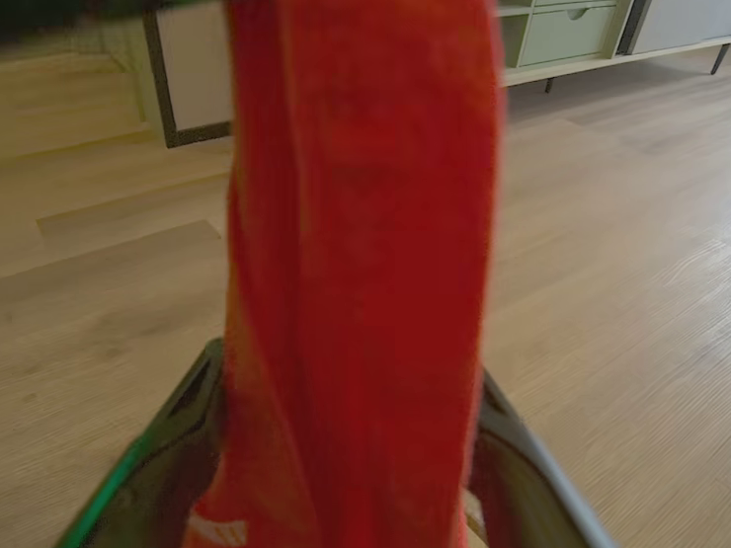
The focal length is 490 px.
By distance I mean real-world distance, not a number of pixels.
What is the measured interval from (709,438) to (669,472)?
100 millimetres

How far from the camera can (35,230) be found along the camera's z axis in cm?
96.7

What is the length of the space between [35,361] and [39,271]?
241 mm

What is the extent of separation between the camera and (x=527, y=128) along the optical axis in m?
1.53

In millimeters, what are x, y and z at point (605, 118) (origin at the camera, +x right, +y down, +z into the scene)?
(785, -510, 1645)

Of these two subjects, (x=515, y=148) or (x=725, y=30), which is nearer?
(x=515, y=148)

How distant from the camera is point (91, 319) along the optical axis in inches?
31.01

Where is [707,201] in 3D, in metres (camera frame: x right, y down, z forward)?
(0.848, -0.179, 1.254)

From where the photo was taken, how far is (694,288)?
3.192ft

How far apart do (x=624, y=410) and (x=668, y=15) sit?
57.78 inches

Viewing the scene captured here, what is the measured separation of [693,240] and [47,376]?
1.28 metres

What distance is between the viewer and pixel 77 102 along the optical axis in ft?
4.85

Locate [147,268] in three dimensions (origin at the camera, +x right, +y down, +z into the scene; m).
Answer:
(-0.417, -0.011, 0.905)

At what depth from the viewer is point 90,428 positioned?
63.3cm

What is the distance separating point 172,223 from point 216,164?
11.21 inches

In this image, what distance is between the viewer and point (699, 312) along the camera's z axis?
3.009 ft

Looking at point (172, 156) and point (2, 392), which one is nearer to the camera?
point (2, 392)

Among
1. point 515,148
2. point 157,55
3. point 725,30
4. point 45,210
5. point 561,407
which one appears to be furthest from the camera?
point 725,30

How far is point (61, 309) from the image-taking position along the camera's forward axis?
31.51 inches

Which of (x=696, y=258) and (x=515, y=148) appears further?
(x=515, y=148)

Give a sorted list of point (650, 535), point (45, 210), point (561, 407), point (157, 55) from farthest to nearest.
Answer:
1. point (157, 55)
2. point (45, 210)
3. point (561, 407)
4. point (650, 535)

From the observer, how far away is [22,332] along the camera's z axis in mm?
749

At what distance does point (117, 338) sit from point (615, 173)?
4.149 feet
